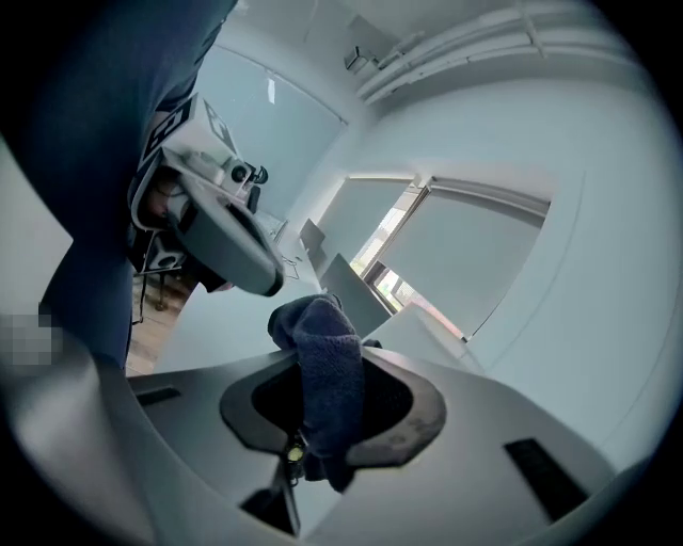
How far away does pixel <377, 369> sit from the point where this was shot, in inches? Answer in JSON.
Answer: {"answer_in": 2.9}
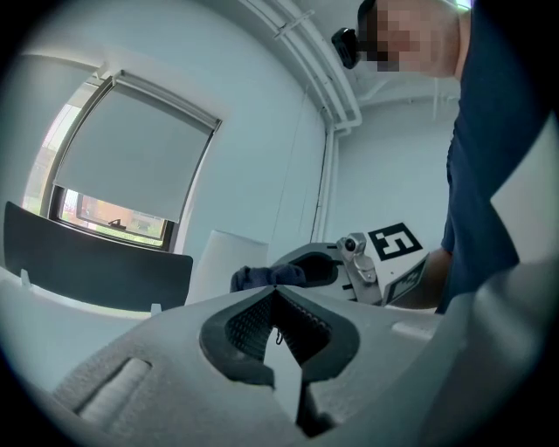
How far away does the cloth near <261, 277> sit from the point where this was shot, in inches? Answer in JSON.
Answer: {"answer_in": 4.9}
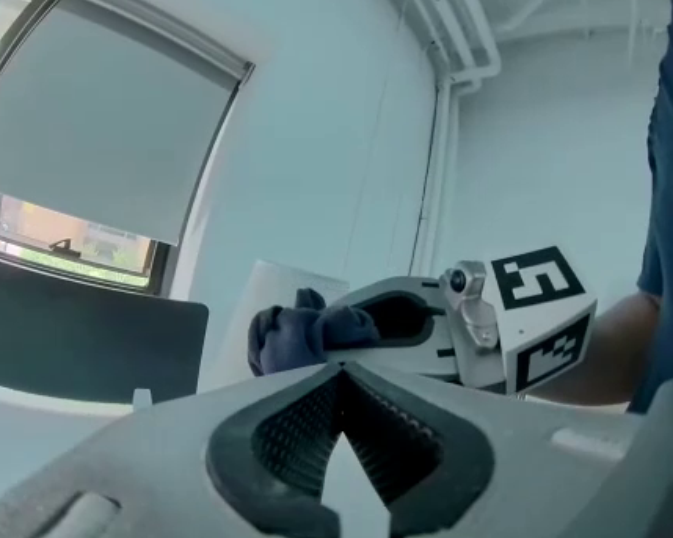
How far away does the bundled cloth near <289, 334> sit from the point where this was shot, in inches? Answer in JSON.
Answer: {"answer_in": 5.4}
